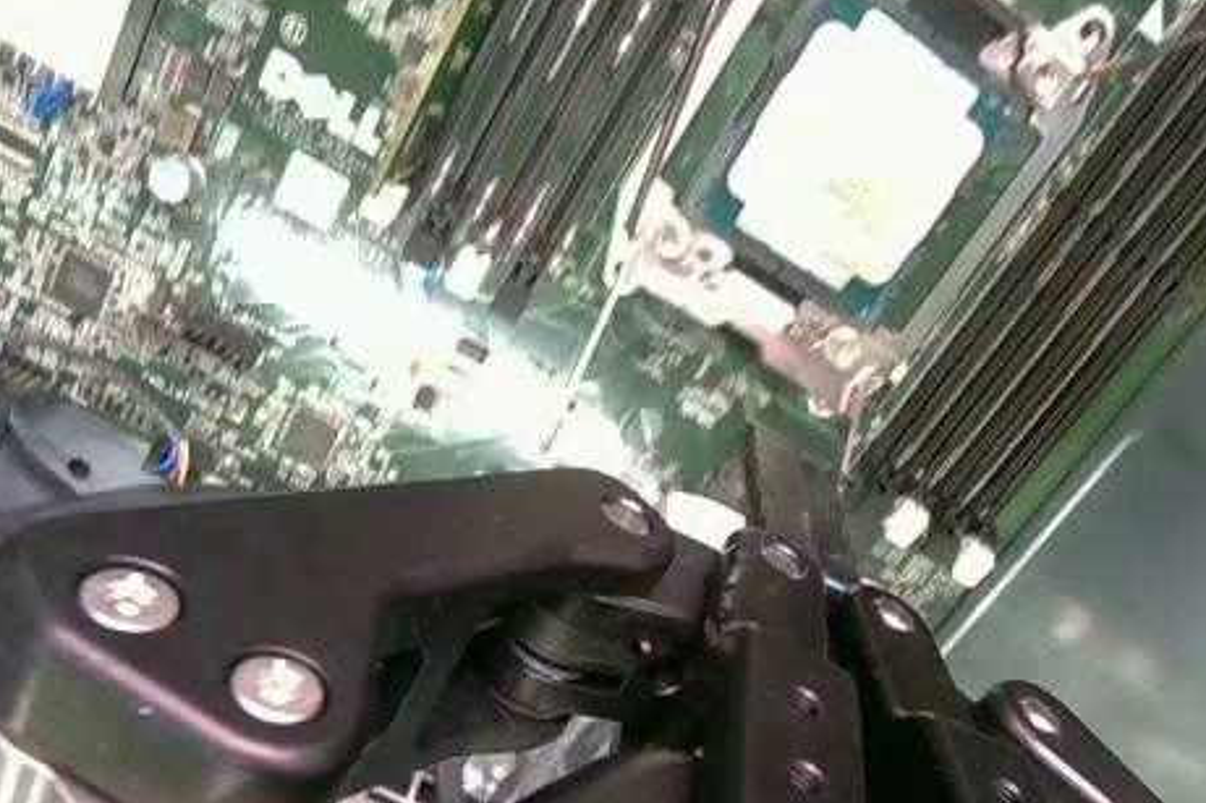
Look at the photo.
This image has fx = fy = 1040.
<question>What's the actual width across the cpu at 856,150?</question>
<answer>Looks like 44 mm.</answer>
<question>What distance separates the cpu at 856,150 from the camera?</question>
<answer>Somewhere near 216 mm.</answer>
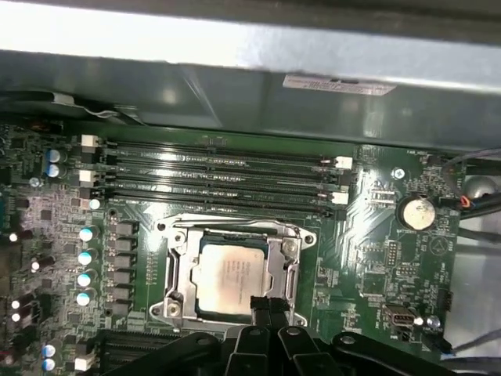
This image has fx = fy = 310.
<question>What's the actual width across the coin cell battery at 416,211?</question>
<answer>Looks like 24 mm.</answer>
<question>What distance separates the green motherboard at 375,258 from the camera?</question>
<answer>Somewhere near 202 mm.</answer>
